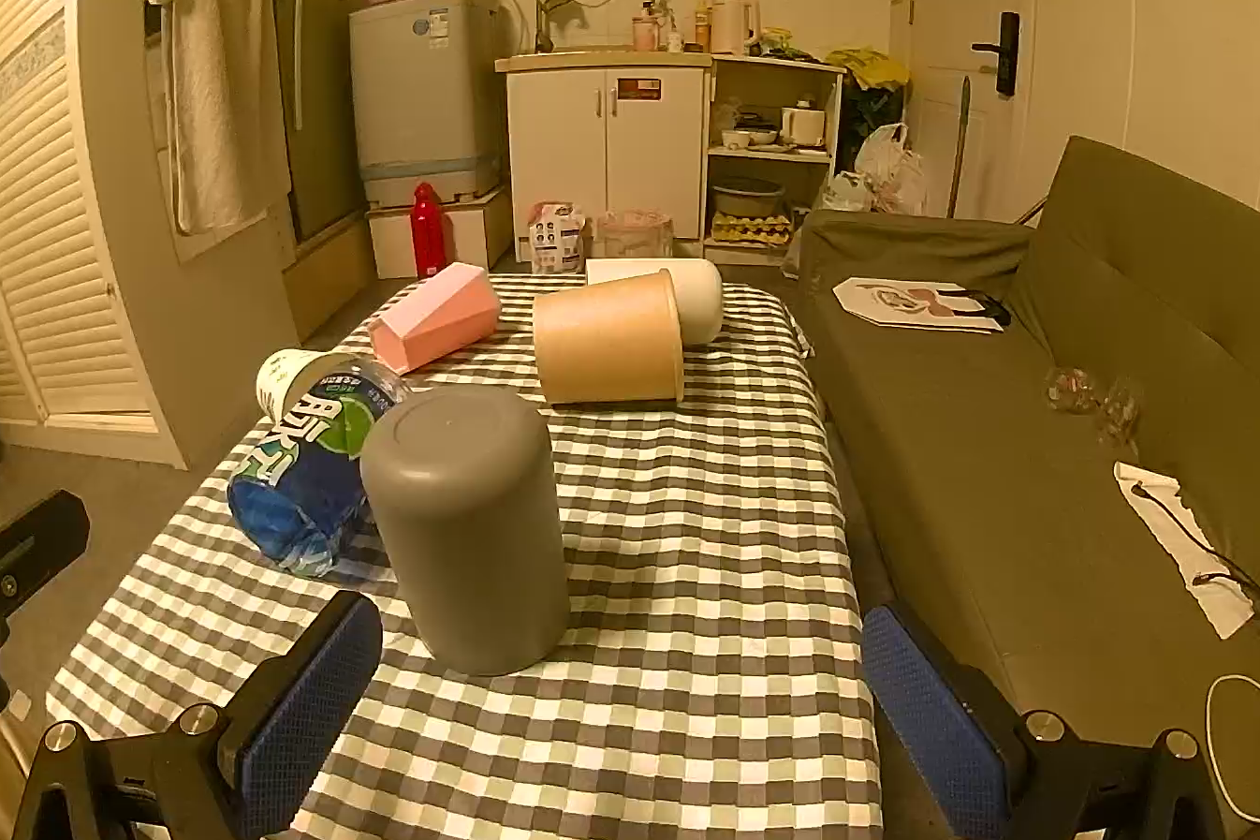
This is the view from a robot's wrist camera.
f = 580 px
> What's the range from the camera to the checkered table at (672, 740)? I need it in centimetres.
19 centimetres
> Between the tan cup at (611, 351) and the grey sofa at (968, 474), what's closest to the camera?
the tan cup
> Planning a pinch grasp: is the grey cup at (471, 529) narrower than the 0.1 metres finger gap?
yes
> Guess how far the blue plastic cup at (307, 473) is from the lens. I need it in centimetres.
23 centimetres
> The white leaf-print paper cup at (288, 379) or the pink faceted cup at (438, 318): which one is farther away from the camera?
the pink faceted cup
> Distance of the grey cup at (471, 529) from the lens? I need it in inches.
7 inches
